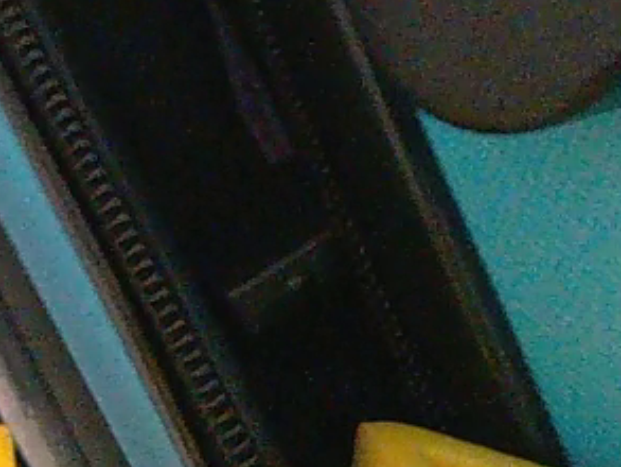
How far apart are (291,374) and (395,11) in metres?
0.041

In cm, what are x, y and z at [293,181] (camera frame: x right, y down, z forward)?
(-0.2, -0.6, 9.3)

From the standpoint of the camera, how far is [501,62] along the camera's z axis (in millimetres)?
68

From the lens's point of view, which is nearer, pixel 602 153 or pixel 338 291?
pixel 602 153

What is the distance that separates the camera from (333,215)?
0.092 metres

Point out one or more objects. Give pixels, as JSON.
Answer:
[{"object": "black zipper band", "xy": [128, 262]}]

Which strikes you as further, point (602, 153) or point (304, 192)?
point (304, 192)

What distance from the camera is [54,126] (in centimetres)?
8.2

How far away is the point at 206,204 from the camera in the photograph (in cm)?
9.4

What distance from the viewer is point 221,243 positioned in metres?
0.093

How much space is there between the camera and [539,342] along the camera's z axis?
0.270ft

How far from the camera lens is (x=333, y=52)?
81 millimetres

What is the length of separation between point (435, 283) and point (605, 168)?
0.065 ft

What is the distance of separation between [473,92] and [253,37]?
1.16 inches

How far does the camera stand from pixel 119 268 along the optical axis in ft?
0.274

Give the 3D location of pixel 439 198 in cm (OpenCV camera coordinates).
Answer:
(1.2, -0.3, 8.1)
